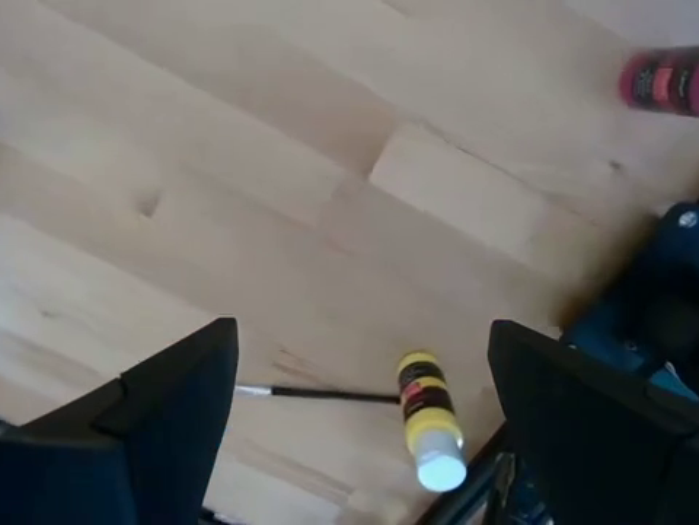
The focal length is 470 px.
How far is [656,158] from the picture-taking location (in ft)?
0.983

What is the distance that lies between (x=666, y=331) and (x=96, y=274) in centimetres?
36.8

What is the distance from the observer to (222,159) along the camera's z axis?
0.988ft

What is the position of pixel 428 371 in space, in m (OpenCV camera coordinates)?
(0.054, 0.075, 0.331)

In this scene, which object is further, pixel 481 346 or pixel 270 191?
pixel 481 346

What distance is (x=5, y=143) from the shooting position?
0.298 metres

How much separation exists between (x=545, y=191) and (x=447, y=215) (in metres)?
0.062

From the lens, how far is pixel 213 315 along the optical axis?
34.4 centimetres

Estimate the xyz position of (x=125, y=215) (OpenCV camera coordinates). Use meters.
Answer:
(-0.153, -0.032, 0.316)

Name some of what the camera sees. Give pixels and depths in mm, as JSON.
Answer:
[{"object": "yellow pot", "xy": [427, 420], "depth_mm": 289}, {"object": "brush", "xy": [313, 393], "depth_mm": 366}]

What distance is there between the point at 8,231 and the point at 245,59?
210mm

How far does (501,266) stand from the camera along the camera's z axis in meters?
0.327

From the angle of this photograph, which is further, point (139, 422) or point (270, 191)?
point (270, 191)

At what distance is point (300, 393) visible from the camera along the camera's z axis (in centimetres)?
36.5

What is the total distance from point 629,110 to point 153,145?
294 mm

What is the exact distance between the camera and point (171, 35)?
27.4 centimetres

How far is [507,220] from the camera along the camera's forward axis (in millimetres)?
315

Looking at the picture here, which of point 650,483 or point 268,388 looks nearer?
point 650,483
